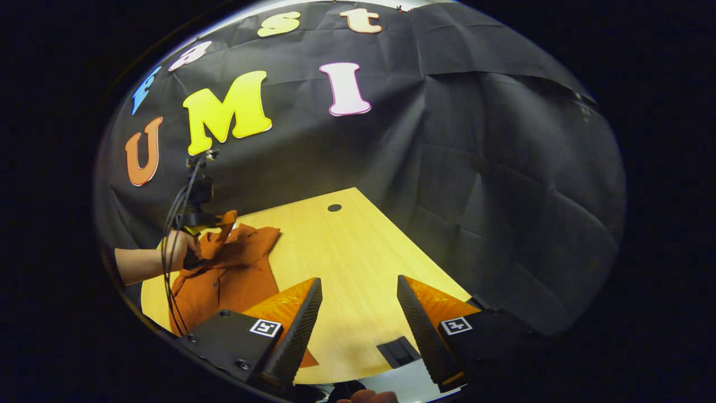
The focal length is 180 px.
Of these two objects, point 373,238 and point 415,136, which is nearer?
point 373,238

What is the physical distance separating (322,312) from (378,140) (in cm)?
75.6

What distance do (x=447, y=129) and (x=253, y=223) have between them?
37.69 inches

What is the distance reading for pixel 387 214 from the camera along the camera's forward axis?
0.984 m

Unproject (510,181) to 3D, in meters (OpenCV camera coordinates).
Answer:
(0.583, -0.109, 0.500)

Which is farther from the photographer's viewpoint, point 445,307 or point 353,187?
point 353,187

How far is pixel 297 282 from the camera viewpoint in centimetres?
37.6

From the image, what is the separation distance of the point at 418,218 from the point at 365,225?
492 millimetres

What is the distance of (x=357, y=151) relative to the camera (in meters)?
0.746

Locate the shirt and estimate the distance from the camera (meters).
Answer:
[229, 276], 0.364 meters

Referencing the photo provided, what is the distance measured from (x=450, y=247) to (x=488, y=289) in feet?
1.152

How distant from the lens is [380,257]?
1.427 feet

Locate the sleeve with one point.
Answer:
(216, 245)

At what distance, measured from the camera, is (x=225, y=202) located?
610 millimetres

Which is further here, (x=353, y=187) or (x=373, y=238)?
(x=353, y=187)

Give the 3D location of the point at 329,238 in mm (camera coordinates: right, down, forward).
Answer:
(-88, 112, 527)

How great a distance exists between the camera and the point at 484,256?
0.651 meters

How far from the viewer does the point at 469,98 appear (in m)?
0.504

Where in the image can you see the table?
(358, 257)

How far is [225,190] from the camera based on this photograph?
57.9cm
